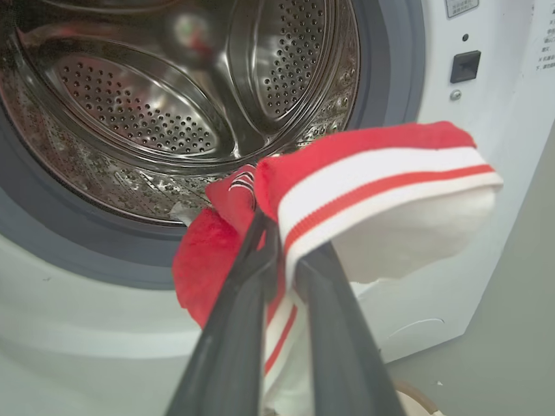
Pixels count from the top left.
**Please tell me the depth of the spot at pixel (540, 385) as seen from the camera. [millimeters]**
468 mm

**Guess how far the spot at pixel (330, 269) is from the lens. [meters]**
0.07 m

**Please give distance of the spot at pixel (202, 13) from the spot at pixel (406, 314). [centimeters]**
57 cm

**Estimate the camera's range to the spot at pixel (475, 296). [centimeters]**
44 cm

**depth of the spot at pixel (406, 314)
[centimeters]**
42 cm

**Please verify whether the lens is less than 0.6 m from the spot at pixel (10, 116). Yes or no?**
yes

